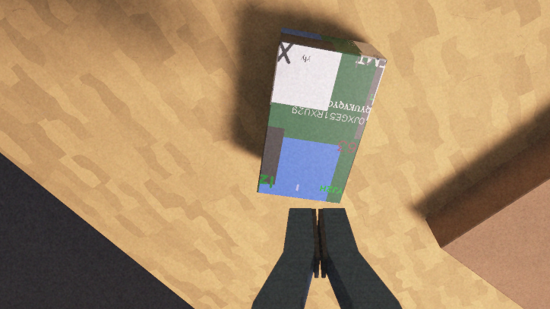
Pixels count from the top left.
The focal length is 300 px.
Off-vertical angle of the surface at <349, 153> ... 90°
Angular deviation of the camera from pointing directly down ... 32°
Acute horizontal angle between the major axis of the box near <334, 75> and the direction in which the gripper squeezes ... 80°
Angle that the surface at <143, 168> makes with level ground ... 0°
